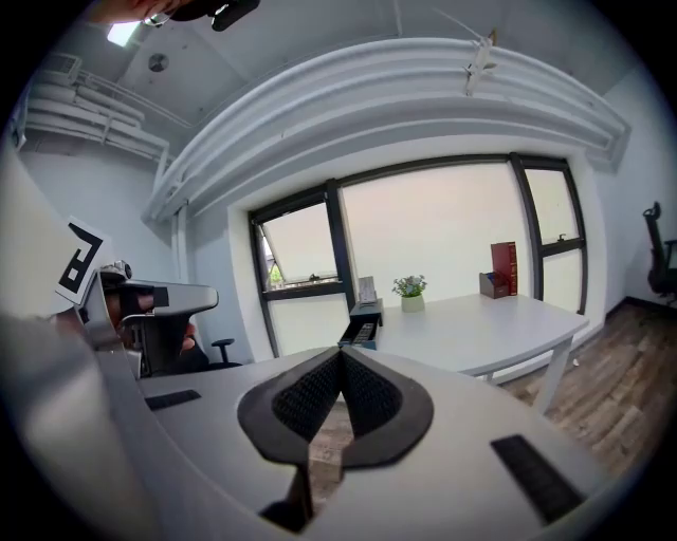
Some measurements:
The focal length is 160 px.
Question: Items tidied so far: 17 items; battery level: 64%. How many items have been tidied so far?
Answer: So far, 17 items have been tidied.

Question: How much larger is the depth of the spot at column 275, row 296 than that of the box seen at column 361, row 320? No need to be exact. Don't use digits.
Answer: Thirty-one inches

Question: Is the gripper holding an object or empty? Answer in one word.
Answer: Empty

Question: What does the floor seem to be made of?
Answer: The floor seems to be made of wood or wood-look planks.

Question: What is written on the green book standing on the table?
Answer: The book is red, not green.

